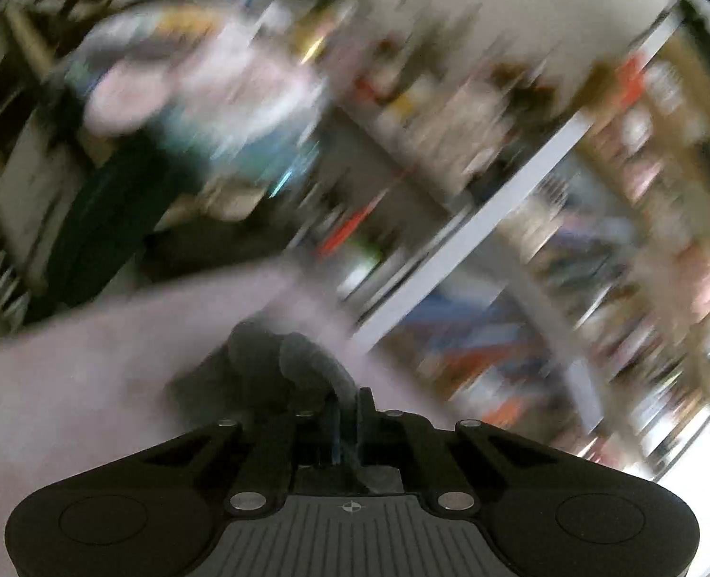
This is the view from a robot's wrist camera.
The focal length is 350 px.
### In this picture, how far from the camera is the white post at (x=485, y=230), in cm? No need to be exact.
58cm

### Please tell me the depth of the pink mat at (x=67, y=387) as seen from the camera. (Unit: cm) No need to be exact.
12cm

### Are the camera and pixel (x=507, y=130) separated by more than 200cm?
no

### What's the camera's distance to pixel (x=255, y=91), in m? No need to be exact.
0.36m

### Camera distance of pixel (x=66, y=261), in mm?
265mm

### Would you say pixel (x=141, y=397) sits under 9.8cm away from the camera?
no

